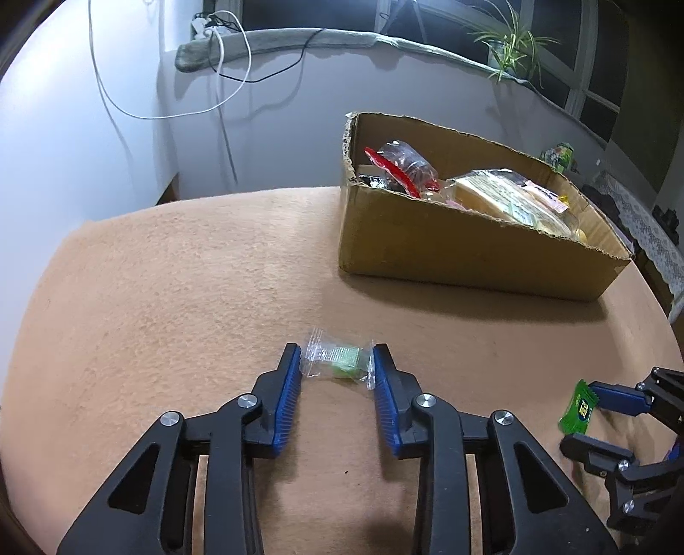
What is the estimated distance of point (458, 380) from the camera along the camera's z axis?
4.72 inches

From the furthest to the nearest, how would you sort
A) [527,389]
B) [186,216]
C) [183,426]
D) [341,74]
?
[341,74]
[186,216]
[527,389]
[183,426]

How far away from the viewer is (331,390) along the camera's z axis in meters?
0.114

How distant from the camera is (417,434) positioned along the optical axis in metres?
0.068

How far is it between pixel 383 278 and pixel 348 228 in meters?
0.044

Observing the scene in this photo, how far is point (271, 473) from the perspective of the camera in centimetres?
8.6

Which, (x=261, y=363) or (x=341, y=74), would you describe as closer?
(x=261, y=363)

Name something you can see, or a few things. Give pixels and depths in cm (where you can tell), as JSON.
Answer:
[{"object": "plant", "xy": [509, 47]}, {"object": "clear-wrapped green candy", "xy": [340, 359]}, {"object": "cardboard box", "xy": [470, 252], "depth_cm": 12.8}]

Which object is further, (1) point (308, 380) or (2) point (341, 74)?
(2) point (341, 74)

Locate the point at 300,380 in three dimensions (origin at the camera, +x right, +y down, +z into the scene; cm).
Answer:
(-1.7, 4.4, 11.5)

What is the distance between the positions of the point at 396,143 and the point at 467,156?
11.1 centimetres

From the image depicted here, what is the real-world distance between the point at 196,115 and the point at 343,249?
56.6 centimetres

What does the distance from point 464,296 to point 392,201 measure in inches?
3.43

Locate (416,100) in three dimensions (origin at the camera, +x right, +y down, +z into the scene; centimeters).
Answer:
(18.9, -44.0, 49.8)

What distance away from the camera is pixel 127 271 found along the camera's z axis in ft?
0.485

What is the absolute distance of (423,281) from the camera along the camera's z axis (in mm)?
158

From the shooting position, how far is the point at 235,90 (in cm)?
42.3

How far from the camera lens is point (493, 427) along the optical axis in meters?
0.060
